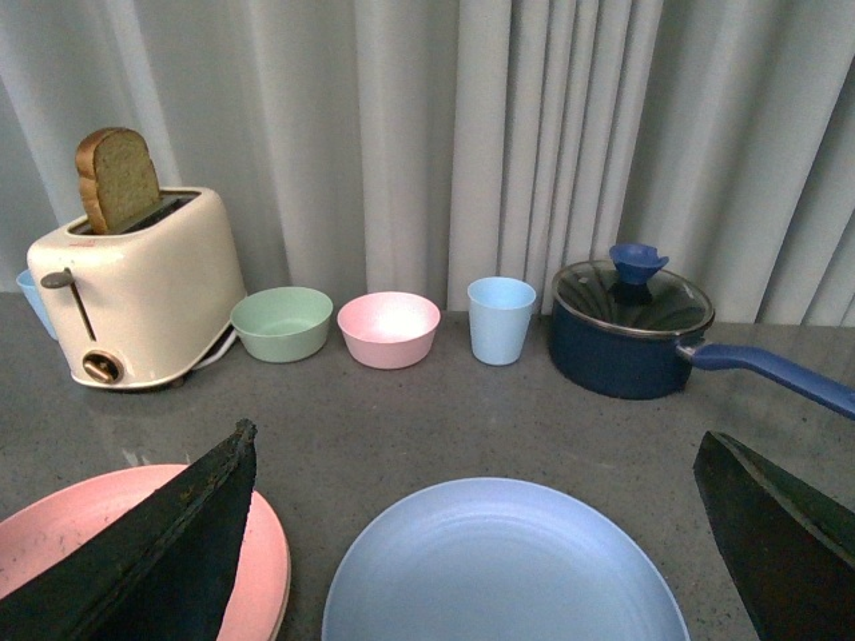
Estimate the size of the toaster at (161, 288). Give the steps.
Physical span: about 21.5 cm
Edges: (55, 326), (238, 262)
Span in the image = sqrt((238 - 55)^2 + (326 - 262)^2) = 194 px
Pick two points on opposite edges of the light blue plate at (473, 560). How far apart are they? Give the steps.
Physical span: about 20.8 cm
Edges: (344, 559), (648, 559)
Span in the image = 648 - 344 = 304 px
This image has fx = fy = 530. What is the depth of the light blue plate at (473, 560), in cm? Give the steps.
Depth = focal length * physical span / span in the image = 530 * 20.8 / 304 = 36.3 cm
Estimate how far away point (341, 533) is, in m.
0.412
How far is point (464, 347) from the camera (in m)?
0.642
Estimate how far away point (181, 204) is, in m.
0.607
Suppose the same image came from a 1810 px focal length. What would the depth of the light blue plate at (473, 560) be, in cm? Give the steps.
Depth = focal length * physical span / span in the image = 1810 * 20.8 / 304 = 123.8 cm
